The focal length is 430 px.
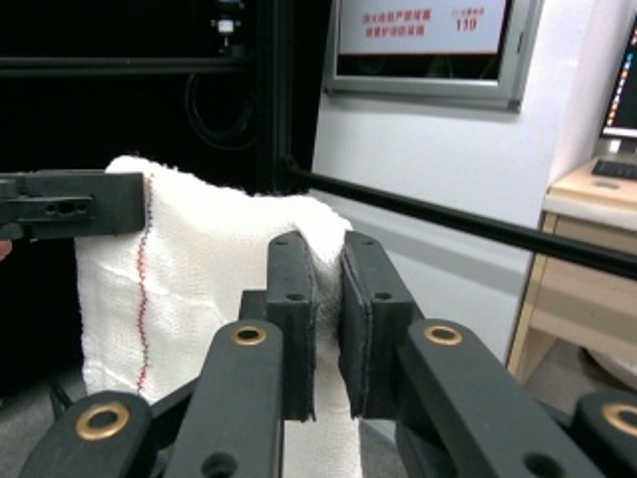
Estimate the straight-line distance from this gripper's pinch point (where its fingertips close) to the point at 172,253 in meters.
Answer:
0.08

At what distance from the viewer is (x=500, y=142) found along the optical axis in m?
1.17

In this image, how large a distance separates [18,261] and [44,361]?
13.85 inches

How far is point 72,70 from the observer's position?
89.7cm

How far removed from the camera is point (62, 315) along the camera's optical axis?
125.6 cm

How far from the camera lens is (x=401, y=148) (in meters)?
1.35

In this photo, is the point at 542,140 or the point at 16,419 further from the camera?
the point at 16,419

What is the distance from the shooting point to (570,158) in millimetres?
1217

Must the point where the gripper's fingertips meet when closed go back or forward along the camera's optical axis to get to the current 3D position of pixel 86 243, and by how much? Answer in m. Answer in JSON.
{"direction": "forward", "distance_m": 0.061}

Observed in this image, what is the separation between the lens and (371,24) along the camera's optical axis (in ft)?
4.24

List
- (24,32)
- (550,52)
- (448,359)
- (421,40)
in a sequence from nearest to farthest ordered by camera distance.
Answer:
(448,359) → (24,32) → (550,52) → (421,40)

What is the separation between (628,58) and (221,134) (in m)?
1.18

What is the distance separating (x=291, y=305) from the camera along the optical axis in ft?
0.26

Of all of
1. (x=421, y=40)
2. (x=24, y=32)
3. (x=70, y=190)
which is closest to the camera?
(x=70, y=190)

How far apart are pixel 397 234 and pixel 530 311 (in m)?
0.45

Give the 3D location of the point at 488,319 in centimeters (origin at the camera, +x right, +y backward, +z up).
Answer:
(50.3, -132.9, -24.0)

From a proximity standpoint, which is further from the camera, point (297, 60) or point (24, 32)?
point (297, 60)

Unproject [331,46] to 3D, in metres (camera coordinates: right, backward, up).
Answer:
(0.040, -1.401, 0.620)

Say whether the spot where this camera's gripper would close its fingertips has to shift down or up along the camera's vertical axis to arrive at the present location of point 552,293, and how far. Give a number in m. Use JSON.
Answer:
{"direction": "down", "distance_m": 0.143}

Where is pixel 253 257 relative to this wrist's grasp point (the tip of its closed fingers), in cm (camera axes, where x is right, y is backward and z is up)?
(-2.4, -4.5, 0.0)

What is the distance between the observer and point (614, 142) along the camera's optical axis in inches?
56.63

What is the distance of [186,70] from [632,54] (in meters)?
1.24

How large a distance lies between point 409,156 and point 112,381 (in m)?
1.25

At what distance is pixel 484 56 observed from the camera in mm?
1123

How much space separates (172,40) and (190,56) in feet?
0.22

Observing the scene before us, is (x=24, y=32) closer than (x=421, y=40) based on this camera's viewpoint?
Yes

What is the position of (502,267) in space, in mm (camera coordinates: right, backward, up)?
(515, -1259, -81)
